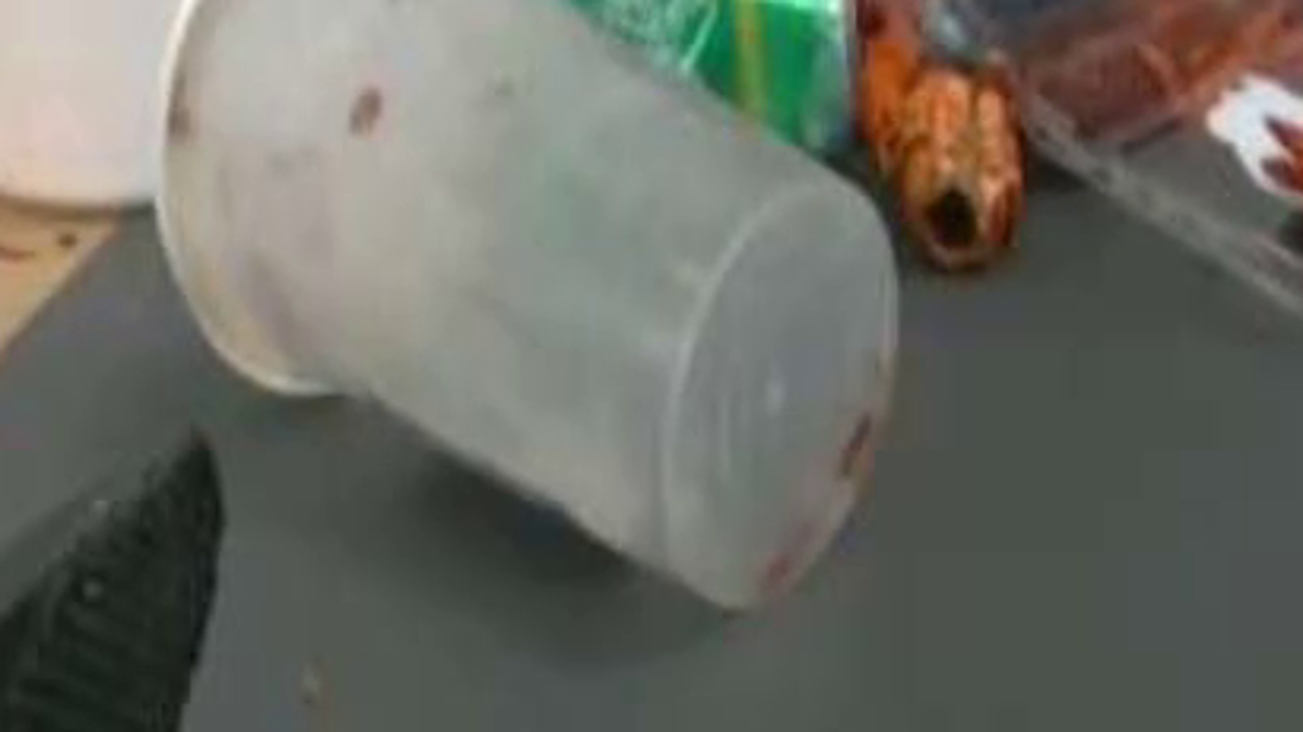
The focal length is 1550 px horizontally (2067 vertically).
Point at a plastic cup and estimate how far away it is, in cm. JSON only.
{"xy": [454, 213], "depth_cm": 26.5}
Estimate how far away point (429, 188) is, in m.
0.269
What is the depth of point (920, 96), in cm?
38.6
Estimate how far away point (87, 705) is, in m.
0.099
